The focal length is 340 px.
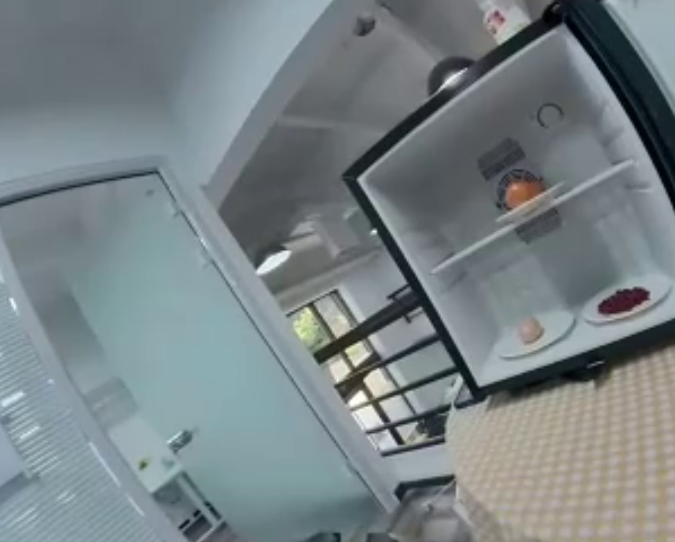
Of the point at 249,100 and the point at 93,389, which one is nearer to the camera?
the point at 93,389

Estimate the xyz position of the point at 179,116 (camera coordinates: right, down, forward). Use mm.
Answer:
(-966, -1002, 2085)

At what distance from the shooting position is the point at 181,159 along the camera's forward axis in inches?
80.87

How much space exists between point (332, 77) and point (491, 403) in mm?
4042

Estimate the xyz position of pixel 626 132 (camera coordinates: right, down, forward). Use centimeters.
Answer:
(36.8, -20.9, 37.7)

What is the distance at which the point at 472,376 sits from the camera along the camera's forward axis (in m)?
0.557

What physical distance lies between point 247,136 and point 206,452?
1.642 meters

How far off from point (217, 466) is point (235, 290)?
2.957 ft

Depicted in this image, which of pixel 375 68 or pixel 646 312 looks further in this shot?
pixel 375 68

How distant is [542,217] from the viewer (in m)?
0.630

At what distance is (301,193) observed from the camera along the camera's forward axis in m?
4.805

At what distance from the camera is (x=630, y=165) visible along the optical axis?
41.4cm

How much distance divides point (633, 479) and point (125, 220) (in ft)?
6.932

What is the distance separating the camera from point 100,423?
1.069 m

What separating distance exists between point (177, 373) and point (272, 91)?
4.705 ft

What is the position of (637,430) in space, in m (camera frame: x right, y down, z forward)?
(0.359, 0.162, 0.289)

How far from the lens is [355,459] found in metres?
1.604

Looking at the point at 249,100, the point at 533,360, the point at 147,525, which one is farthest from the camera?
the point at 249,100

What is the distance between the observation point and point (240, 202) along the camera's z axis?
13.602 ft

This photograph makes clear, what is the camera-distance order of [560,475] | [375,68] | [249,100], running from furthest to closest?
[375,68] → [249,100] → [560,475]

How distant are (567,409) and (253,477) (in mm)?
1484

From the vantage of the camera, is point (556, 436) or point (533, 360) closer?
point (556, 436)

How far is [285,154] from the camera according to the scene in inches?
172.07
